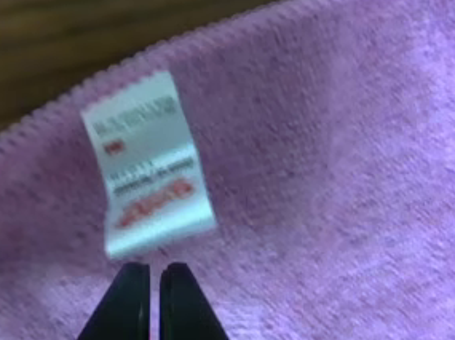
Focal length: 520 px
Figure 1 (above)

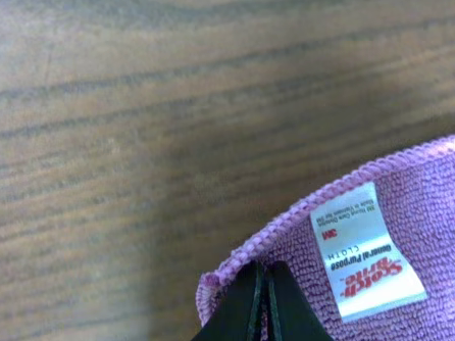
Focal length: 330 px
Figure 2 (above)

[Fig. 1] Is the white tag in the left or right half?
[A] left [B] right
[A] left
